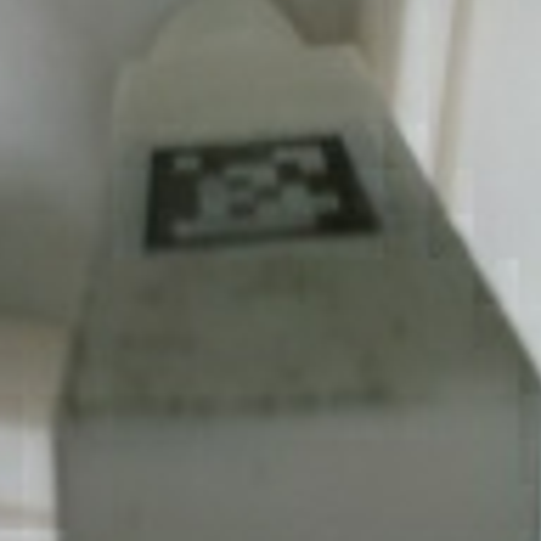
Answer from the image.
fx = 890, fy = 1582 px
the surface at (19,470) vs the surface at (290,25) nearer camera:
the surface at (19,470)
the surface at (42,504) distance to camera:
12.2 centimetres
depth to the surface at (476,53):
12.5 centimetres
the surface at (498,92) distance from lens:
12.6 centimetres
